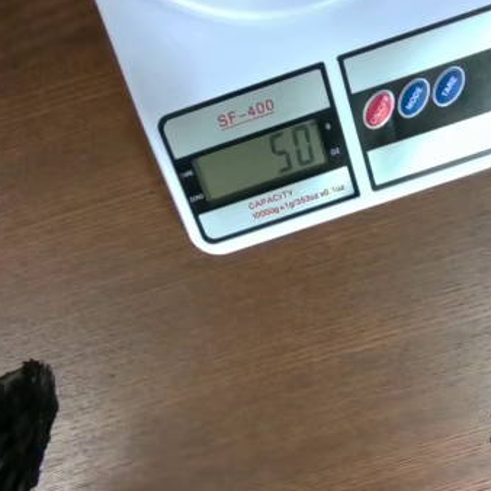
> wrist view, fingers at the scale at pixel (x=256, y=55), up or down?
up
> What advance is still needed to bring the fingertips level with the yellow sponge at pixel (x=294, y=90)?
yellow sponge not found
